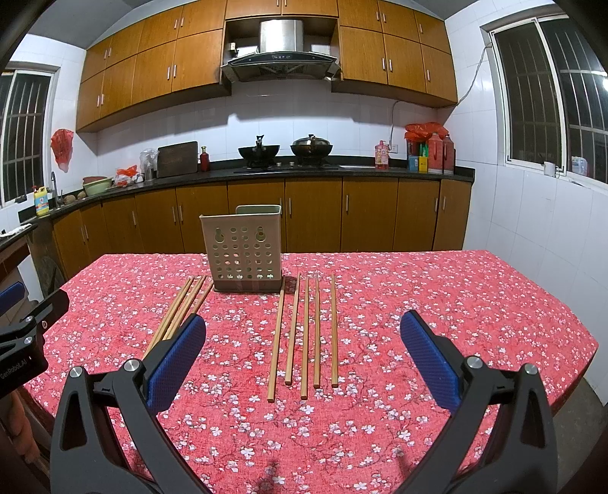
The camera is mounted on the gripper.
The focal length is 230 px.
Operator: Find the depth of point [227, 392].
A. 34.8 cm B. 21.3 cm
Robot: B
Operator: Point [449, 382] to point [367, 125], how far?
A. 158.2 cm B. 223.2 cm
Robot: B
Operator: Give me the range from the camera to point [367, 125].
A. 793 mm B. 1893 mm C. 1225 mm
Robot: B
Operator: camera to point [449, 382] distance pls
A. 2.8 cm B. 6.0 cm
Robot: B
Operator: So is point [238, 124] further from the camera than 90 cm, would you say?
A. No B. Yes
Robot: B
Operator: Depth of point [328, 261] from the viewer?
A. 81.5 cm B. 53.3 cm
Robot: B
